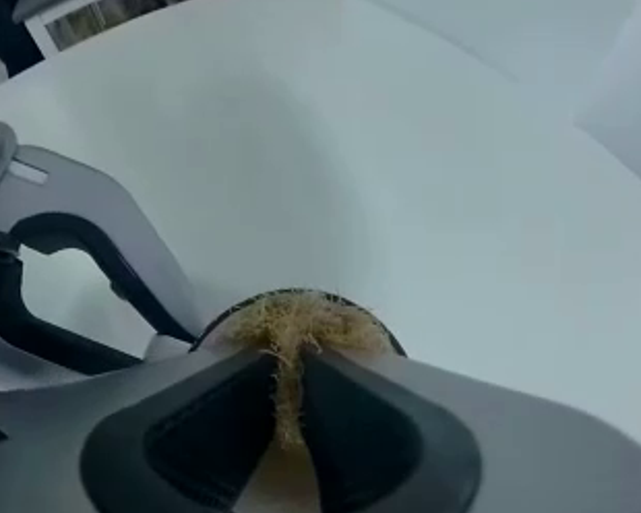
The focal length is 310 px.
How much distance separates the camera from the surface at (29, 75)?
12.5 in

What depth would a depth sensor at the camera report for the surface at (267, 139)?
10.4 in

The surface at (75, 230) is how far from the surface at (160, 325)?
2.1 in

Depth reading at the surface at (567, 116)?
11.2 in

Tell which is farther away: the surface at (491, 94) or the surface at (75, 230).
the surface at (491, 94)

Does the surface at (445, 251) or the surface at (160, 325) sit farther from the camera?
the surface at (445, 251)

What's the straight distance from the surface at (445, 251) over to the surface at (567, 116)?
9.8 in

